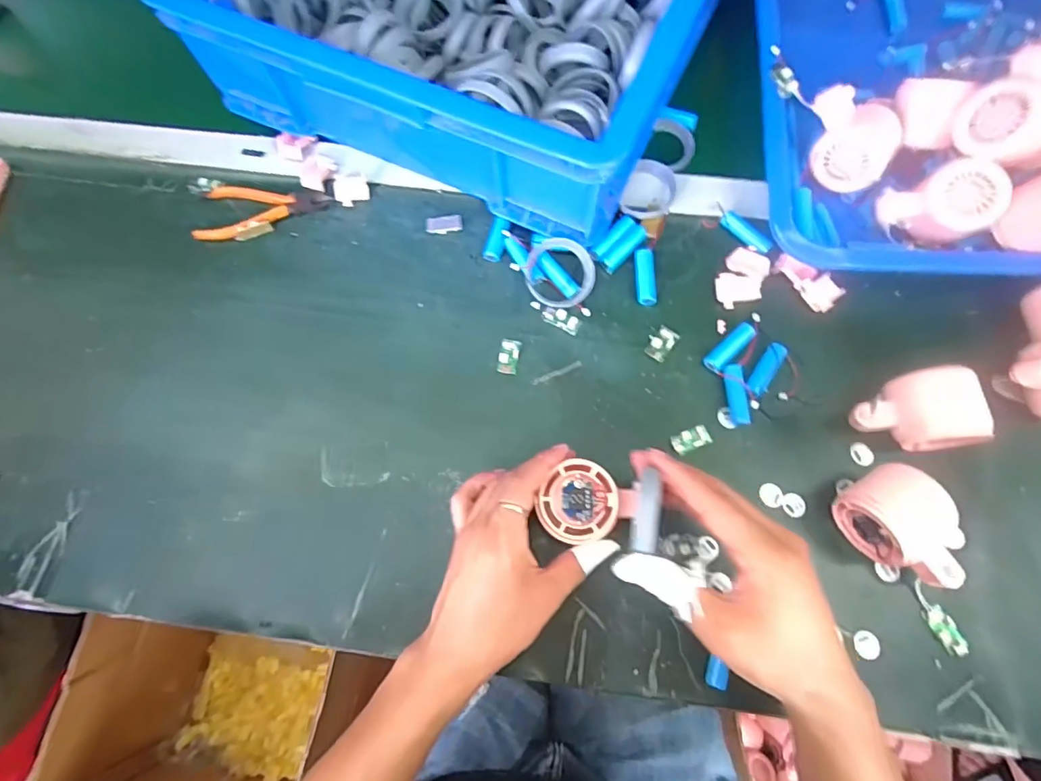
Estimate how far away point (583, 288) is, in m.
0.44
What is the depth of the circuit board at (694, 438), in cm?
41.2
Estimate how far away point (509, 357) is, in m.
0.44
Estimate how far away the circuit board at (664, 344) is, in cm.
43.7
